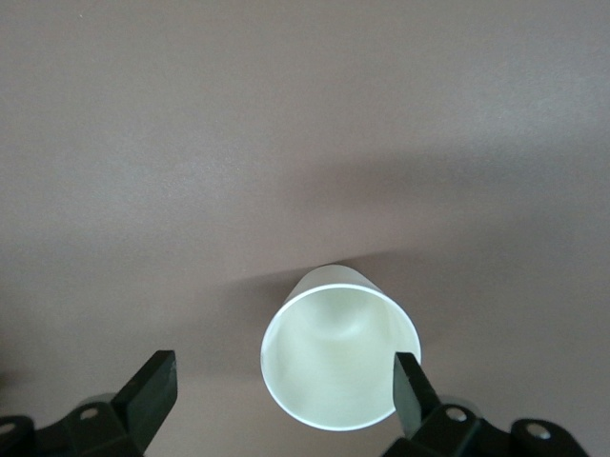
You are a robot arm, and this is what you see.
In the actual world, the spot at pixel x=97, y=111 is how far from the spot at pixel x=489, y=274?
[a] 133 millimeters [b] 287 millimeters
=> b
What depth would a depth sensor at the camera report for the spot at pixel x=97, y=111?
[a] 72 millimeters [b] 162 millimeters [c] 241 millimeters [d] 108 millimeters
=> c
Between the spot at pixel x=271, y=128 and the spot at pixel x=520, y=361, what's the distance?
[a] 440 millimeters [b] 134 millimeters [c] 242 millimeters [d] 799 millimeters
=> c
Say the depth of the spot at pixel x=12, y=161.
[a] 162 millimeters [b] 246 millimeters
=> b
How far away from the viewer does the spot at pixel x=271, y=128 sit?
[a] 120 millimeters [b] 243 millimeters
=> b
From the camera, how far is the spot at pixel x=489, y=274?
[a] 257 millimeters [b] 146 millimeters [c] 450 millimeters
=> a
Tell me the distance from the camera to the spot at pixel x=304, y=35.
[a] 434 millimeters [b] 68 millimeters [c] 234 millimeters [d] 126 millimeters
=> c
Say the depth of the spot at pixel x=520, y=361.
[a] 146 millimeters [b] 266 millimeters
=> b
